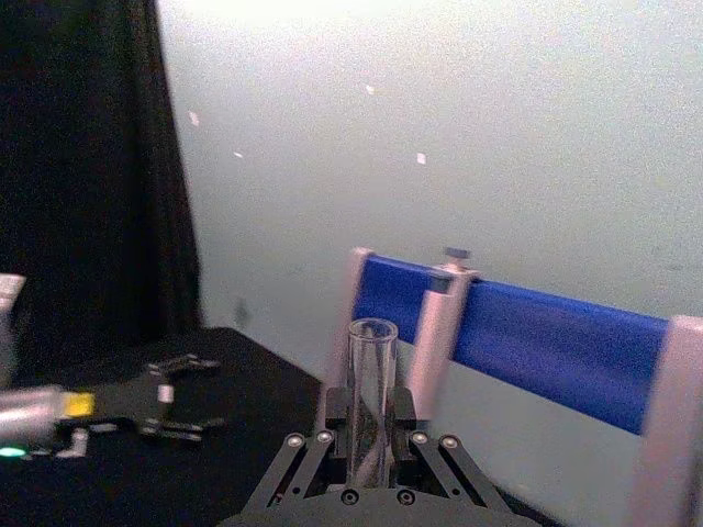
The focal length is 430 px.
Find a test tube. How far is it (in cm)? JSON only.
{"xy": [367, 423], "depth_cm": 14.1}
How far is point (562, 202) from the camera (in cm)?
38.1
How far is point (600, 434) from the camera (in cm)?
39.2
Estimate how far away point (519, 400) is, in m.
0.448
